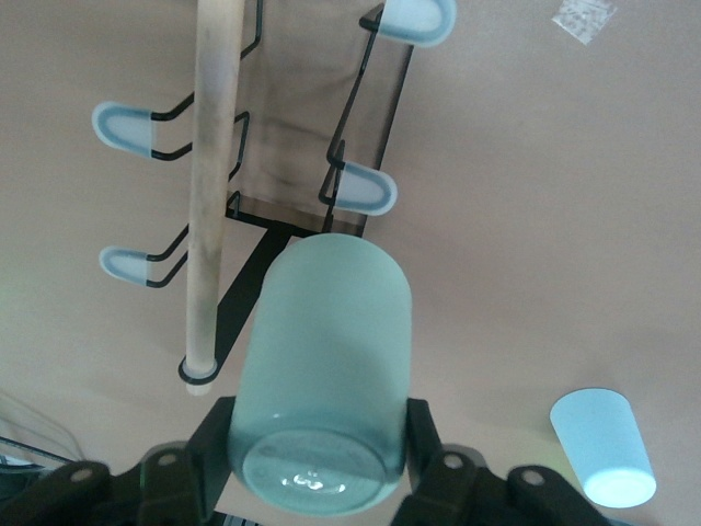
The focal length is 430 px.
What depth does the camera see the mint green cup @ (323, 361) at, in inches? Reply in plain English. That's 5.1 inches.
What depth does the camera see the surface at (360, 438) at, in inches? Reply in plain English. That's 4.7 inches.
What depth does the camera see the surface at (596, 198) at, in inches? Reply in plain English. That's 12.4 inches.
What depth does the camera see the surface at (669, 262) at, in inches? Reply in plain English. That's 13.2 inches.
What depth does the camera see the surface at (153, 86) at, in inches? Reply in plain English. That's 12.3 inches.
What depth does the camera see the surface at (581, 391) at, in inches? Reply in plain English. That's 16.4 inches.
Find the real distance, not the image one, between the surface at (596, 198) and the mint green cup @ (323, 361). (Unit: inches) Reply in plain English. I'd say 10.9 inches.
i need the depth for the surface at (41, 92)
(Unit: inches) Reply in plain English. I'd say 12.8 inches.
